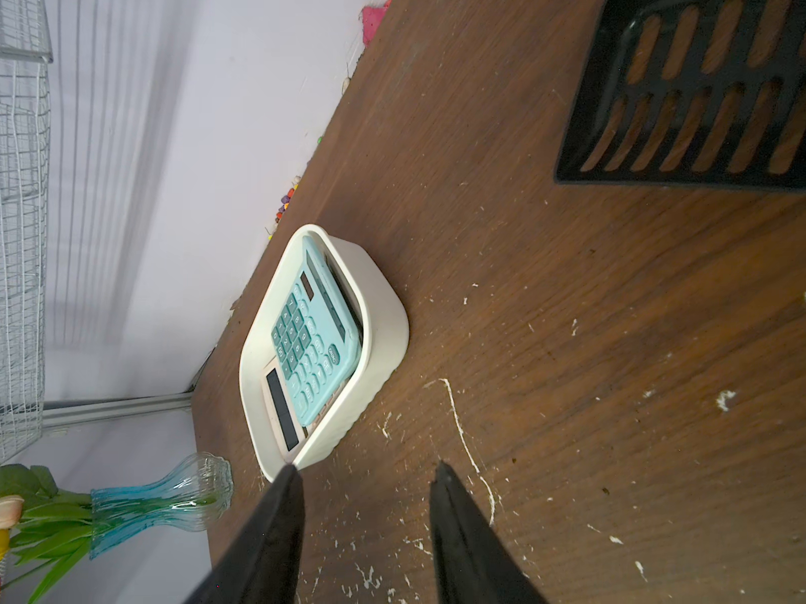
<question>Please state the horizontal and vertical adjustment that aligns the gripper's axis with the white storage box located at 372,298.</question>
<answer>6 millimeters right, then 38 millimeters down</answer>
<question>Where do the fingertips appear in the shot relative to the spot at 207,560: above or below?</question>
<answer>above</answer>
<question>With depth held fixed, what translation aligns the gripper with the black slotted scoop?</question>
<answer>172 millimeters right, then 94 millimeters up</answer>
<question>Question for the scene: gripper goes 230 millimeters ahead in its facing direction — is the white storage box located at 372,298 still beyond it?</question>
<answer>no</answer>
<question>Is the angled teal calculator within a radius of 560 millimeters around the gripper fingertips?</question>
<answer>yes</answer>
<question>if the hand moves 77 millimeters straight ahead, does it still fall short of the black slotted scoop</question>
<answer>yes</answer>
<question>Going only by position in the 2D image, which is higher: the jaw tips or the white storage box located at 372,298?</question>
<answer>the white storage box located at 372,298</answer>
